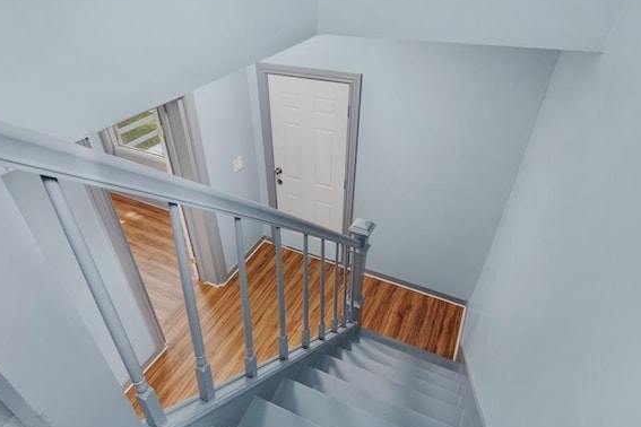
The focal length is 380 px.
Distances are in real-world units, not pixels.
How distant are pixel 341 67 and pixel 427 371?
215 centimetres

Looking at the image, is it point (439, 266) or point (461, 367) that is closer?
point (461, 367)

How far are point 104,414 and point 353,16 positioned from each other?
4.97 ft

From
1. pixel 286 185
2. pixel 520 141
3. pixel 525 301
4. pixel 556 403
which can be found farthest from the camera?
pixel 286 185

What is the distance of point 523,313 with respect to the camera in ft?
5.50

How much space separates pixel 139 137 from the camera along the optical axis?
4096 mm

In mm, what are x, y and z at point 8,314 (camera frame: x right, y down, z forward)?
(-376, 122, 445)

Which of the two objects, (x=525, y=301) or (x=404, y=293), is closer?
(x=525, y=301)

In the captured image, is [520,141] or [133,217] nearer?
[520,141]

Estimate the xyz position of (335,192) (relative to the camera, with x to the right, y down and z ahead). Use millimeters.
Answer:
(125, -179, 3292)

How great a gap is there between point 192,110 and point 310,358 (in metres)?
1.70

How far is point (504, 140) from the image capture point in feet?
8.01

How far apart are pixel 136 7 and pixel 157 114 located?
68.4 inches

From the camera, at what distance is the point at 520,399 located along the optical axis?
58.9 inches

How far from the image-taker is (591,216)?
4.12ft

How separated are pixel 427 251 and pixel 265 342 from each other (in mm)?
1485

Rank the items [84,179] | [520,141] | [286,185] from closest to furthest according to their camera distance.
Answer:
1. [84,179]
2. [520,141]
3. [286,185]

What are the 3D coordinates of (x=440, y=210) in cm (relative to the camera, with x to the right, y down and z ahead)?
(90, -2, 290)

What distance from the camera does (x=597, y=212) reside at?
1.22 meters

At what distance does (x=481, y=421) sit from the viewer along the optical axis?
5.89ft

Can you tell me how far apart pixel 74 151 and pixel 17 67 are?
0.89 feet

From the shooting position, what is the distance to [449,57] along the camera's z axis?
2370 millimetres

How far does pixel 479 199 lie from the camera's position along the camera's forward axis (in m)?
2.71
